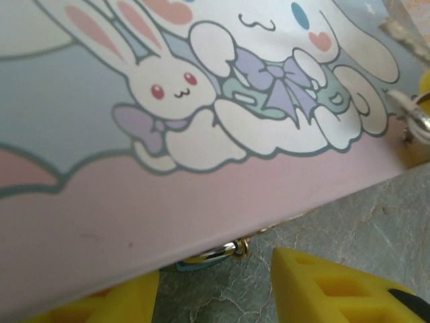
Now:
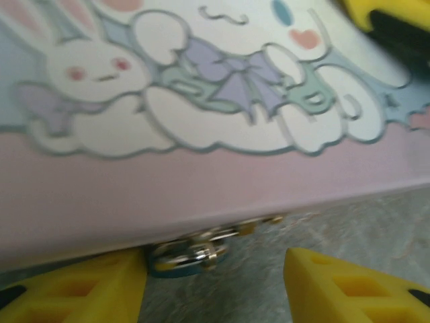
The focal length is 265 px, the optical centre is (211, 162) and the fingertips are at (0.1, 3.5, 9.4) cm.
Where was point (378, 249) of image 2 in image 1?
[347, 212]
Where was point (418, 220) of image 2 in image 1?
[381, 190]
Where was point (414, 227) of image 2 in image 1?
[378, 196]
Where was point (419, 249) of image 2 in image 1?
[382, 215]
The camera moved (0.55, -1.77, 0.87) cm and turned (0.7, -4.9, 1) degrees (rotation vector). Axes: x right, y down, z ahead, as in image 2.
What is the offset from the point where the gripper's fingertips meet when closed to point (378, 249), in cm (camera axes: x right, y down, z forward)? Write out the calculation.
Same point in image 1: (347, 212)
Lens distortion: small
Without the rotation = (347, 212) rotated by (-0.7, 4.9, -1) degrees = (378, 215)
Parallax in y = 215 - 249 = -34 px
Pixels from centre = 215 - 162 = 53 px
Depth = (focal length * move down - pixels from centre * move ahead) / parallax = (265 * (-1.77) - 53 * 0.87) / (-34) = (-469.05 - 46.11) / (-34) = -515.16 / (-34) = 15.2 cm
Right of the camera: about 9.7 cm
Down from the camera: about 5.1 cm
Offset = (right, down, depth) - fingertips = (9.7, 5.1, 15.2) - (0.1, 3.5, 9.4) = (9.6, 1.6, 5.8) cm
Between the fingers? no
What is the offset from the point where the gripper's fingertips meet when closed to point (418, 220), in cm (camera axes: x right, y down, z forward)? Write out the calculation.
Same point in image 1: (381, 190)
Lens distortion: small
Without the rotation = (381, 190) rotated by (-0.7, 4.9, -1) degrees = (416, 192)
Parallax in y = 192 - 220 = -28 px
Pixels from centre = 192 - 162 = 30 px
Depth = (focal length * move down - pixels from centre * move ahead) / parallax = (265 * (-1.77) - 30 * 0.87) / (-28) = (-469.05 - 26.1) / (-28) = -495.15 / (-28) = 17.7 cm
Right of the camera: about 14.0 cm
Down from the camera: about 3.9 cm
Offset = (right, down, depth) - fingertips = (14.0, 3.9, 17.7) - (0.1, 3.5, 9.4) = (13.9, 0.4, 8.3) cm
Between the fingers? no
